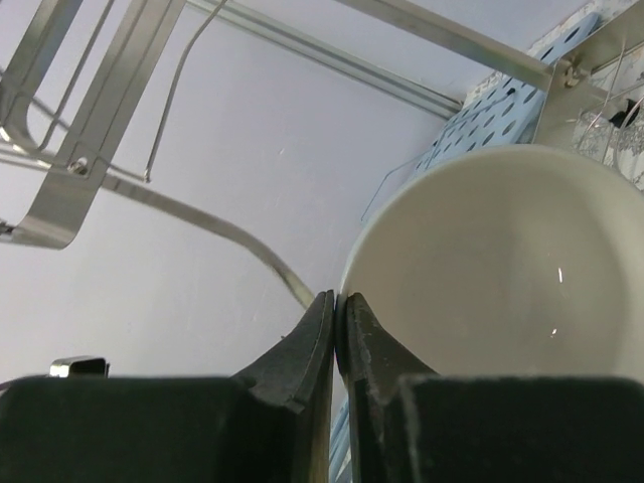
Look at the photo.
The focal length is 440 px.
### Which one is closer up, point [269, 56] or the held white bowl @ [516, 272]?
held white bowl @ [516, 272]

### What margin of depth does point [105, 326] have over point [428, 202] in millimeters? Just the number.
602

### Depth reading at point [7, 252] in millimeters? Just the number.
751

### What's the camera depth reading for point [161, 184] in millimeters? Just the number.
778

